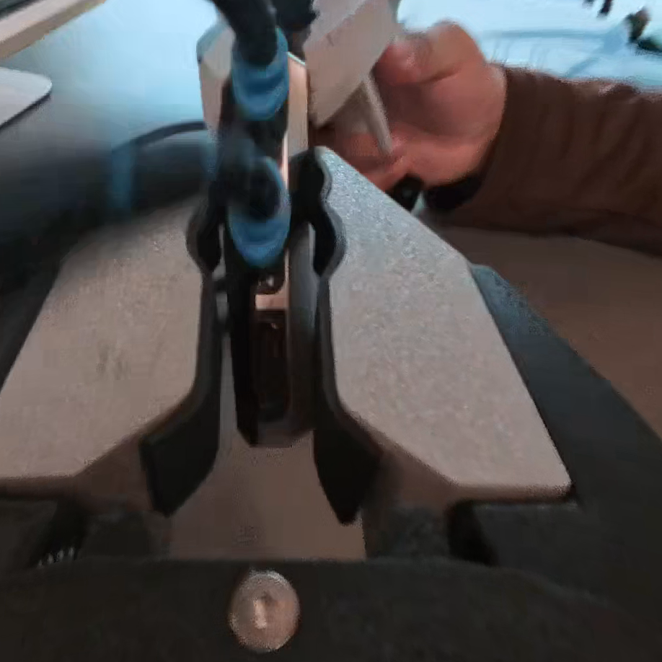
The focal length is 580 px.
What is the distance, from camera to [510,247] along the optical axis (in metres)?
0.34

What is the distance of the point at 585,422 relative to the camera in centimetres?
7.8

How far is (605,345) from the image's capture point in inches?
11.83

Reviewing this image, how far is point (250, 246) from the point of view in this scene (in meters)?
0.10

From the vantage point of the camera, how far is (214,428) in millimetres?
80

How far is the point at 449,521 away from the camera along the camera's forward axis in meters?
0.07

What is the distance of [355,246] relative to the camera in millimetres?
99

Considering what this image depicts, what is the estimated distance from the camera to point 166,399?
0.07 meters

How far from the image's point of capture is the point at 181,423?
73 millimetres
